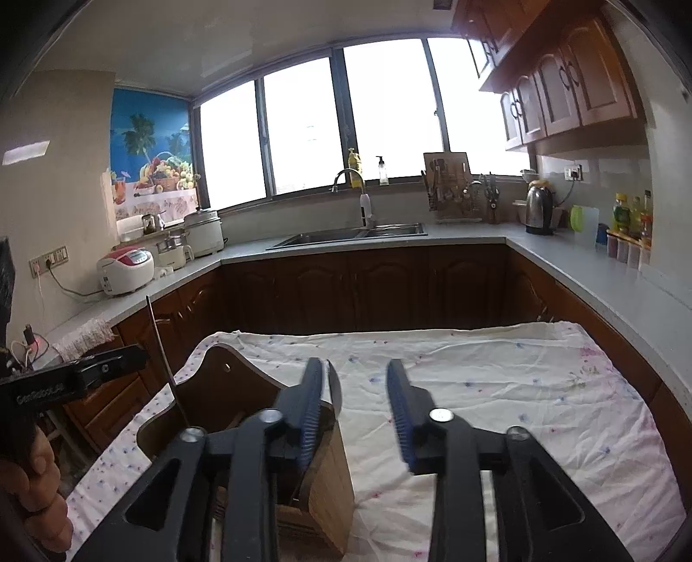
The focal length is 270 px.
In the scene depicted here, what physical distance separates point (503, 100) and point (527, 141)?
402 millimetres

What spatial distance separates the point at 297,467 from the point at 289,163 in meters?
2.066

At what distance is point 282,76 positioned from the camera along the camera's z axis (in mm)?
1510

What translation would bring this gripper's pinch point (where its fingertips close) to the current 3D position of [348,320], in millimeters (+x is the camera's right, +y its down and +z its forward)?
(-14, 84, 1178)

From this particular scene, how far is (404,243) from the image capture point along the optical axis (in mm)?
1107

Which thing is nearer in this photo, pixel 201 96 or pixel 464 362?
pixel 464 362

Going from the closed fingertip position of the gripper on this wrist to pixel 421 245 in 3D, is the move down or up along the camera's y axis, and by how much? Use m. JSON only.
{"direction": "up", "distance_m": 0.252}

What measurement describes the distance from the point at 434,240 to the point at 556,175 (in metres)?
1.051

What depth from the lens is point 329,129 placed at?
1639 mm

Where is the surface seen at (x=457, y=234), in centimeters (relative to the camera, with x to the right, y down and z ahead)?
(47.6, -27.5, 110.5)

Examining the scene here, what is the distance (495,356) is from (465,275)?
798 millimetres

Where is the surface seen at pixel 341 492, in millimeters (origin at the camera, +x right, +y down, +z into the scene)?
(-7, 142, 154)

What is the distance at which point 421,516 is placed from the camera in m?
0.177

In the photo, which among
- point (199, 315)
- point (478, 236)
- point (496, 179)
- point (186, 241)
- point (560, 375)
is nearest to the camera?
point (560, 375)

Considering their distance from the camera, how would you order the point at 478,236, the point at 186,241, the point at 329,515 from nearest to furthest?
the point at 329,515, the point at 478,236, the point at 186,241

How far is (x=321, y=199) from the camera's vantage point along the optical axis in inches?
67.54

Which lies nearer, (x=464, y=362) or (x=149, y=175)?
(x=464, y=362)

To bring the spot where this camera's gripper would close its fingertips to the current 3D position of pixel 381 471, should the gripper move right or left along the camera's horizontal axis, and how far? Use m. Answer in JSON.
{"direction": "right", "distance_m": 0.031}

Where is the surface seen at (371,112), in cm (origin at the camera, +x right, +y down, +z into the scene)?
(14.2, -128.4, 153.5)

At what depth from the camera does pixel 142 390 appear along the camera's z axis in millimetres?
780

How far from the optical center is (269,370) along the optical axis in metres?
0.427

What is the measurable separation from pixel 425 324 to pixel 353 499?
1096 millimetres

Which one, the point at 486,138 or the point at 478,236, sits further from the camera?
the point at 486,138

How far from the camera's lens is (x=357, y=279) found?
3.996ft

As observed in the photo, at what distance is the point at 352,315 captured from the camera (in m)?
1.293

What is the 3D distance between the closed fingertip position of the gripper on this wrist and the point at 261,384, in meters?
0.069

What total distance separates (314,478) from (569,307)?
0.702 meters
